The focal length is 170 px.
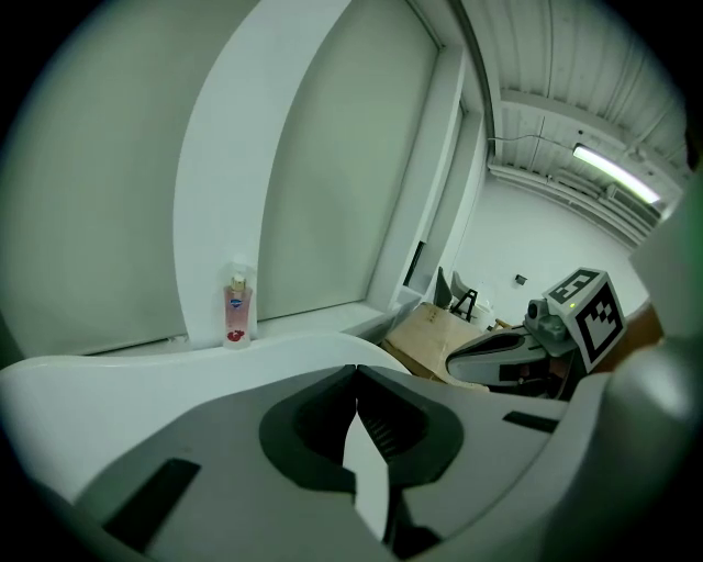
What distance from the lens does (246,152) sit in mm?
274

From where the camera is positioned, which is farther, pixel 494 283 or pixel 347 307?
pixel 494 283

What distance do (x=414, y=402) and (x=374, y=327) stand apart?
1.137 m

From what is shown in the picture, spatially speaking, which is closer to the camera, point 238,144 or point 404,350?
point 238,144

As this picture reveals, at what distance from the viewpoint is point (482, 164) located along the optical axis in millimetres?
1706

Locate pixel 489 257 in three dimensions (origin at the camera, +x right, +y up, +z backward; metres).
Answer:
(2.393, 0.452, -2.428)

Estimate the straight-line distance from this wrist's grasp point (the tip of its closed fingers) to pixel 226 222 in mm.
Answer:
413

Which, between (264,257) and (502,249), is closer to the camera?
(264,257)

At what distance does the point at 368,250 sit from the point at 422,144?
800 millimetres

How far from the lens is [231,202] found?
1.001 ft

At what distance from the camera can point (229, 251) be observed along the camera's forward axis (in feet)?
1.145

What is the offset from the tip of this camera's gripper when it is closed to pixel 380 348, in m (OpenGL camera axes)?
(0.107, -0.225, -0.560)

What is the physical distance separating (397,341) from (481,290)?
8.093 ft

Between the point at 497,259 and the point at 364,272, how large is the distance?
9.044 feet

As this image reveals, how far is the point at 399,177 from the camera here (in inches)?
36.41

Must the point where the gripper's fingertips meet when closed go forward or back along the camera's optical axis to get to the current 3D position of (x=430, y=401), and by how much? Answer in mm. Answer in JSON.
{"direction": "back", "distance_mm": 48}

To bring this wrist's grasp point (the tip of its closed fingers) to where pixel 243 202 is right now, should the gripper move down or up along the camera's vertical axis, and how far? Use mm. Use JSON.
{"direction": "up", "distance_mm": 242}

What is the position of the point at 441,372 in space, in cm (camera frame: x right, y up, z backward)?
(35.5, -36.5, -58.0)

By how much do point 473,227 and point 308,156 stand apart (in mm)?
3106

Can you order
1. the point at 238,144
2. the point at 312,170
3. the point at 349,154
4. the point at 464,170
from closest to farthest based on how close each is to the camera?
the point at 238,144, the point at 312,170, the point at 349,154, the point at 464,170

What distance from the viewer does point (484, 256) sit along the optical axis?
2.468 m

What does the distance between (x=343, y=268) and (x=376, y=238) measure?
30.3cm

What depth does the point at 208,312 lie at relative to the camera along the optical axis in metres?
0.360

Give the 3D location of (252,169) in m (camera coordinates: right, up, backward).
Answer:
(-0.232, 0.261, -0.302)

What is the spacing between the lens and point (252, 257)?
39.8cm

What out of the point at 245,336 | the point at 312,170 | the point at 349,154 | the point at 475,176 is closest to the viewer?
the point at 245,336

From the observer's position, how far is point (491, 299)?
224.0cm
